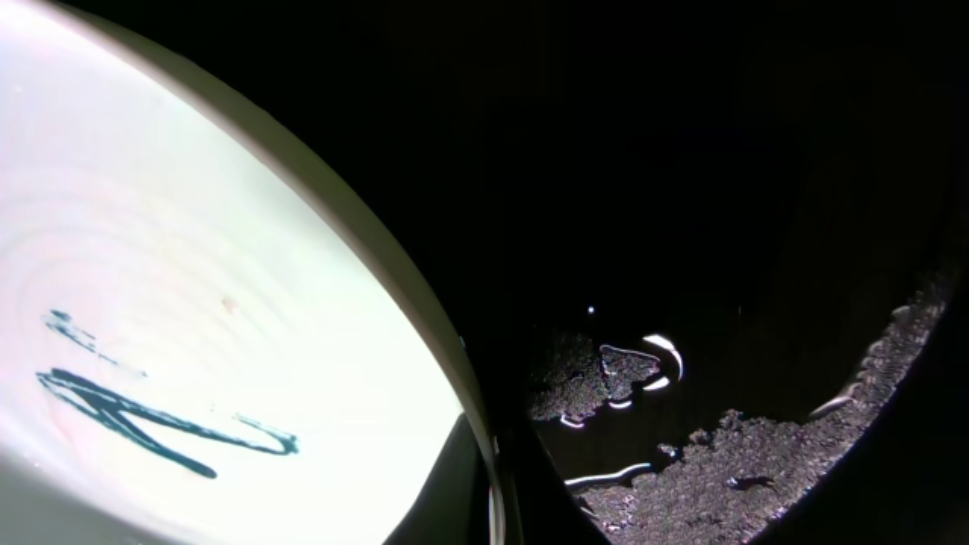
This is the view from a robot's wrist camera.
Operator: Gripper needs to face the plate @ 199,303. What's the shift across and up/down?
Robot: 6.2 centimetres to the left and 2.0 centimetres up
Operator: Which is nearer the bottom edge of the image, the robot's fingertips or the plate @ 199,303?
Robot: the robot's fingertips
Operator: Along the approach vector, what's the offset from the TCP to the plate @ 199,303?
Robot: 2.3 centimetres
